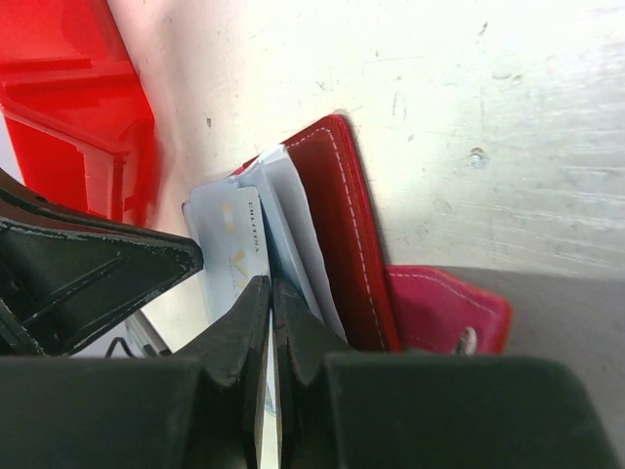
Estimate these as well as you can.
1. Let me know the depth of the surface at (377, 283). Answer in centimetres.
11.2 cm.
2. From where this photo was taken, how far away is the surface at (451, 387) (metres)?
0.033 m.
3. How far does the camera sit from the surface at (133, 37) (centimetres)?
24.4 cm.
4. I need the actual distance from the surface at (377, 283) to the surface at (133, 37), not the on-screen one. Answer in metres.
0.224 m.
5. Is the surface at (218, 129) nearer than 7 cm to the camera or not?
No.
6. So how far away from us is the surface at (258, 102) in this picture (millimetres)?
143 mm.
